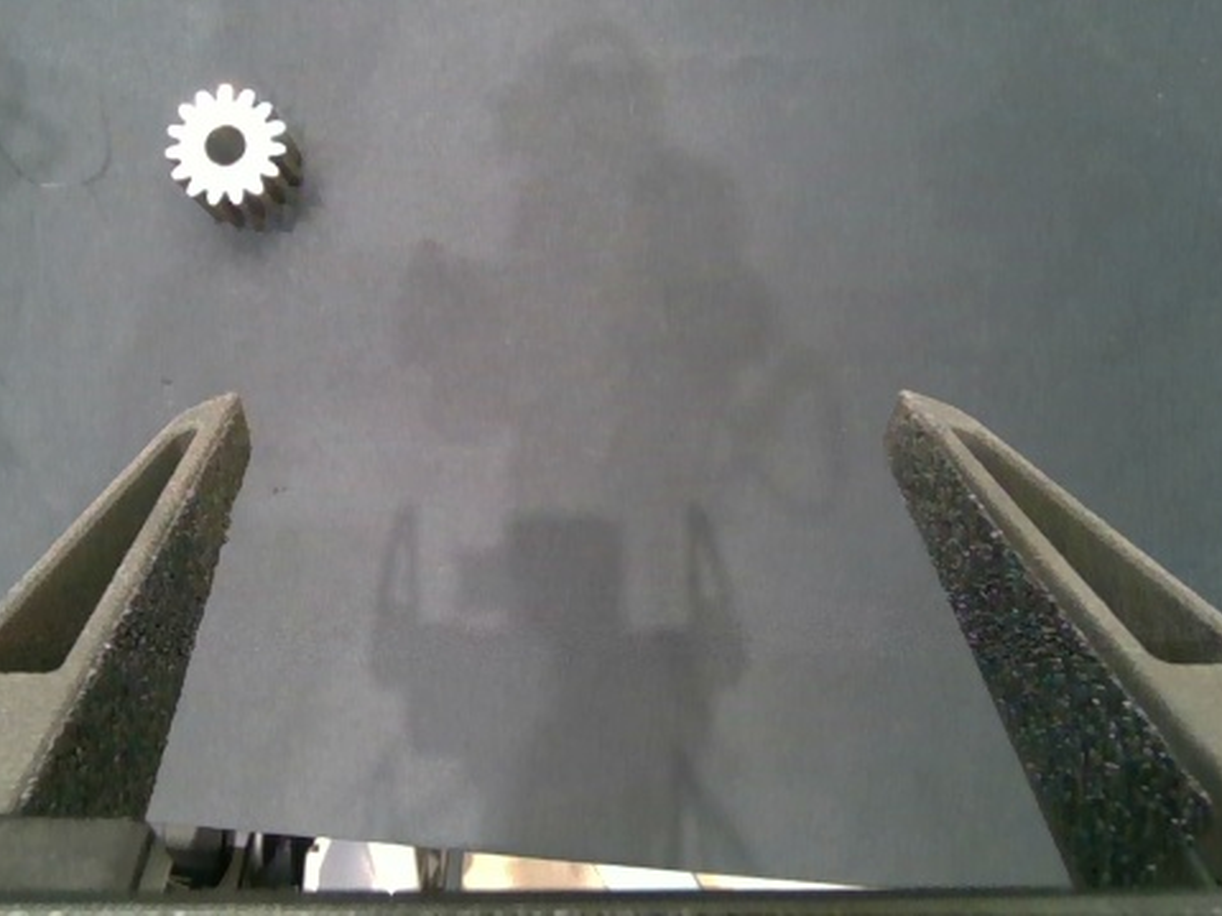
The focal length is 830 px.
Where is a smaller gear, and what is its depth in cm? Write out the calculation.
Location: (238, 164)
Edges: (198, 201), (271, 112)
Size in pixels = sqrt((271 - 198)^2 + (201 - 112)^2) = 115 px
True size ≈ 4.0 cm
Depth = focal length * true size / size in pixels = 830 * 4.0 / 115 = 28.9 cm
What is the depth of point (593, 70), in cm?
30.9
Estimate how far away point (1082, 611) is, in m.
0.08
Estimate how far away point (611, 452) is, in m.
0.30
